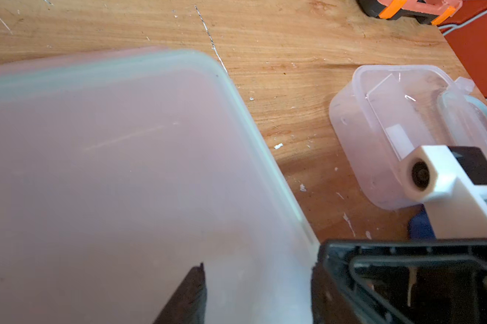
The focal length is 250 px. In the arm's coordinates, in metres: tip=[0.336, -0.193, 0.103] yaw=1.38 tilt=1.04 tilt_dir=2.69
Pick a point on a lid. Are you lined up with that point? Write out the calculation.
Lid: pixel (79, 178)
Going straight down, the gripper lands at: (199, 283)
Error right in the picture: about -0.085 m
Error up in the picture: about 0.057 m
Picture right, in the arm's axes = (cos(yaw), sin(yaw)) = (cos(1.38), sin(1.38)) = (0.190, 0.982)
Picture up, in the arm's axes = (-sin(yaw), cos(yaw)) = (-0.982, 0.190)
Move = error right * picture right + error up * picture up = -0.085 * (0.190, 0.982) + 0.057 * (-0.982, 0.190) = (-0.072, -0.073) m
New position = tip + move = (0.336, -0.193) + (-0.072, -0.073) = (0.264, -0.266) m
Length of the move = sqrt((-0.072)^2 + (-0.073)^2) = 0.103 m
Lined up (within 0.02 m)? 0.103 >= 0.02, so no
